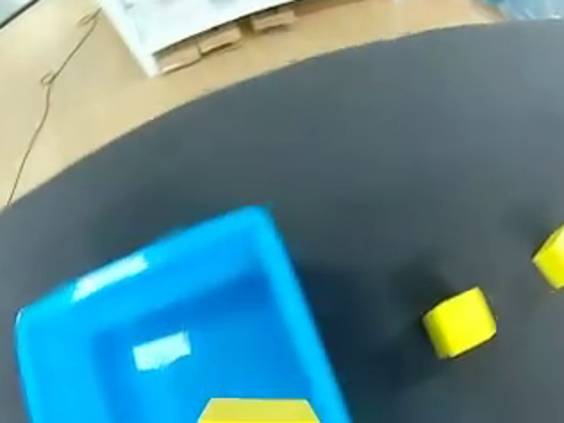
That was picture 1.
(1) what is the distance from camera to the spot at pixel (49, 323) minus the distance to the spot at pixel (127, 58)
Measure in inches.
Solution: Around -51.4 inches
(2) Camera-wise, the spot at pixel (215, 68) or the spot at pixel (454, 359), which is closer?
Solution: The spot at pixel (454, 359)
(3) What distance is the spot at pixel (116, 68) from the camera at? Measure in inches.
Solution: Around 58.3 inches
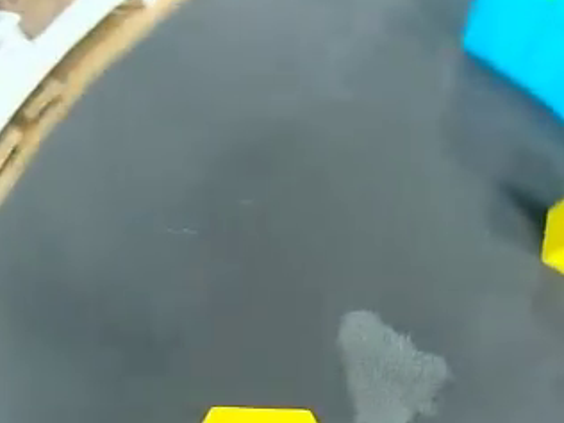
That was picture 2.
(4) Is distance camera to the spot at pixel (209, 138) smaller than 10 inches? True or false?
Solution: True
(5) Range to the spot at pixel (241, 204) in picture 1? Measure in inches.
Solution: Around 10.7 inches
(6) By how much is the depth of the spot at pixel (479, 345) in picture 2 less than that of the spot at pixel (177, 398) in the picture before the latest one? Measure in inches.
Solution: 2.2 inches
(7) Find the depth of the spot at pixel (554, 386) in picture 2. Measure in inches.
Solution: Around 5.9 inches
